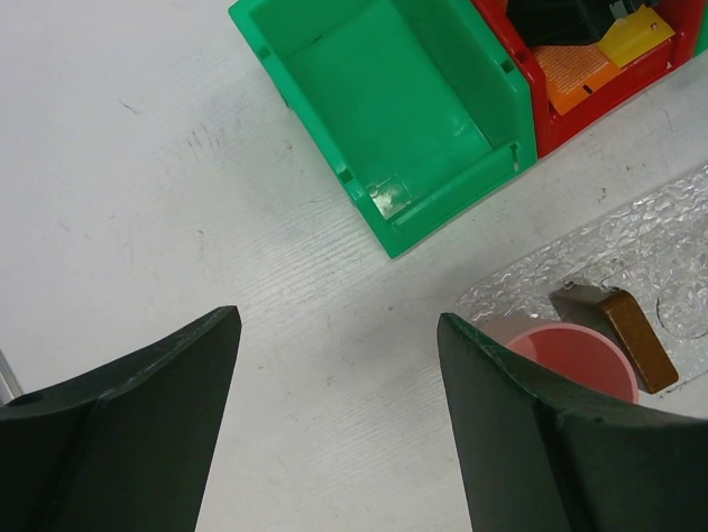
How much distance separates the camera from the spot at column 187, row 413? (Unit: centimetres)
10.6 centimetres.
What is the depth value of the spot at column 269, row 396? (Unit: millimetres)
341 millimetres.
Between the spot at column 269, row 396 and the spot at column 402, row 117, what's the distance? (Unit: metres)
0.236 metres.
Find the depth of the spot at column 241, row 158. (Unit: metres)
0.341 metres.
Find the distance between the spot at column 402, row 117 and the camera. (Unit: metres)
0.332 metres.
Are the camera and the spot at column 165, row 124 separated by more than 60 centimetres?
No.
